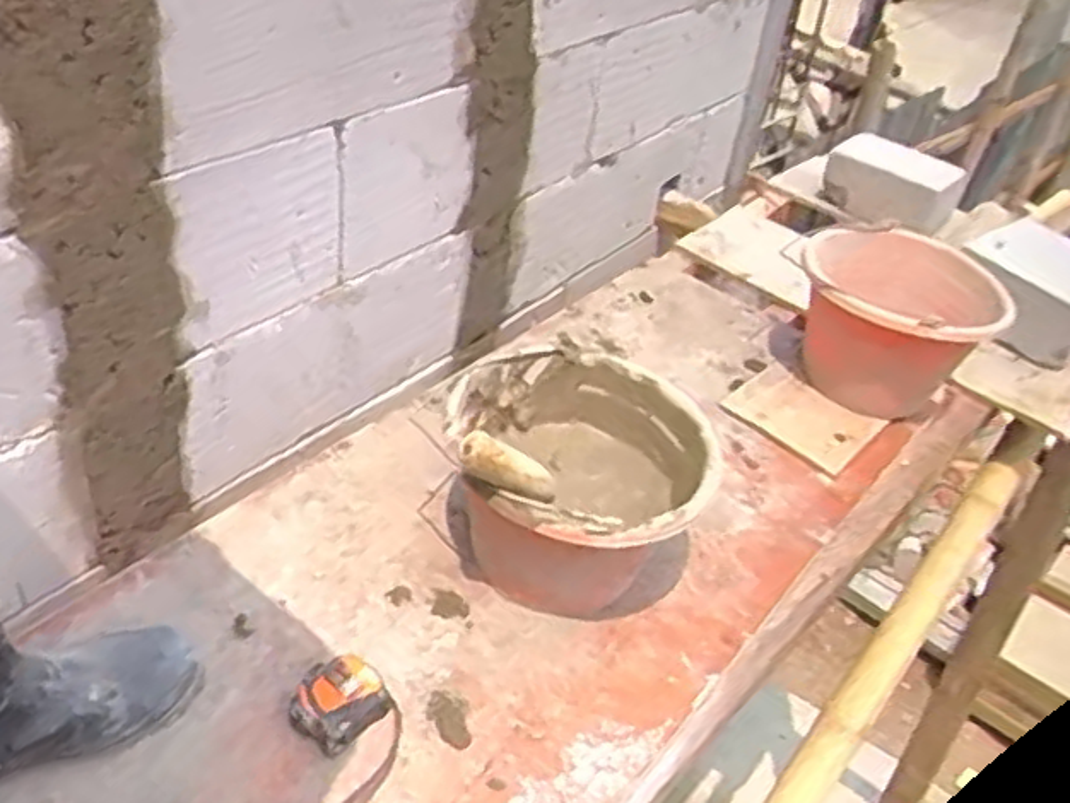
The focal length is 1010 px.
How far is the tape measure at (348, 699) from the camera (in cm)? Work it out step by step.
Edges: (299, 732), (375, 669)
Real size ≈ 7.9 cm
Apparent size = √((375 - 299)² + (732 - 669)²) = 99 px
Depth = focal length × real size / apparent size = 1010 × 7.9 / 99 = 80.6 cm
